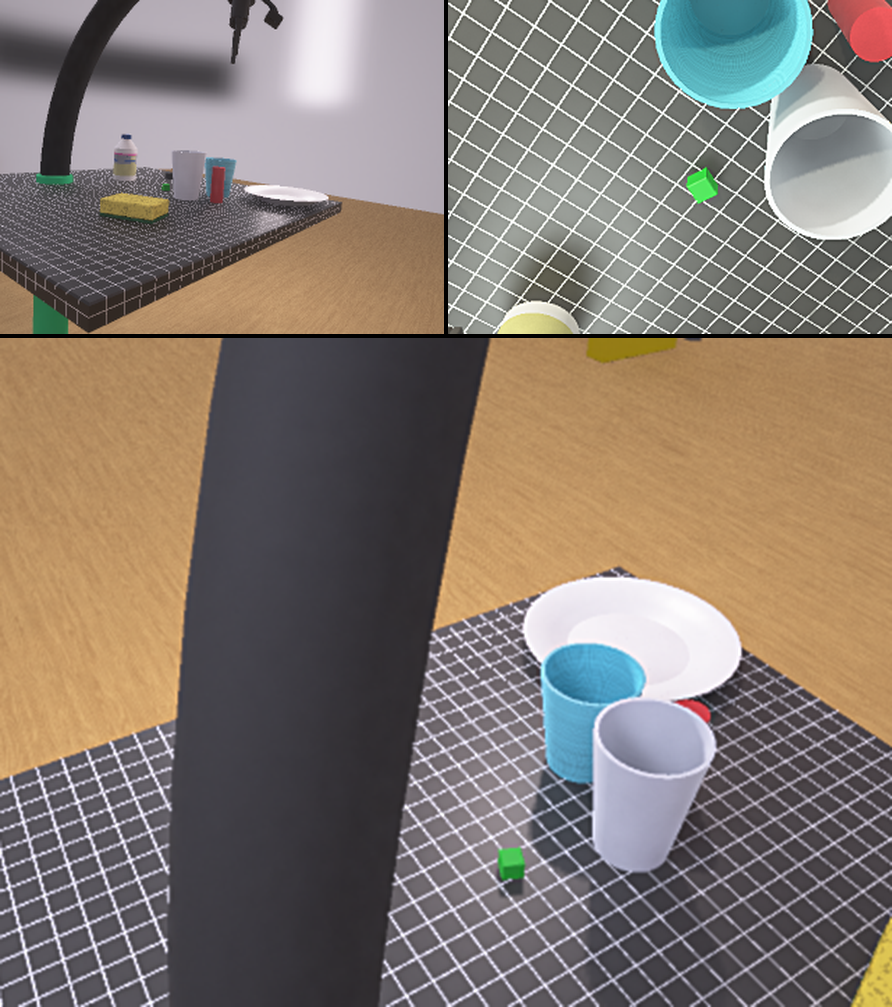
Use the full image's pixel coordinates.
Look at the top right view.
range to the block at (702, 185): 49.3 centimetres
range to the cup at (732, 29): 45.2 centimetres
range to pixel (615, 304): 56.9 centimetres
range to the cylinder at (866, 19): 36.4 centimetres
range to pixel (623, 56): 46.9 centimetres
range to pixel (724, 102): 37.8 centimetres
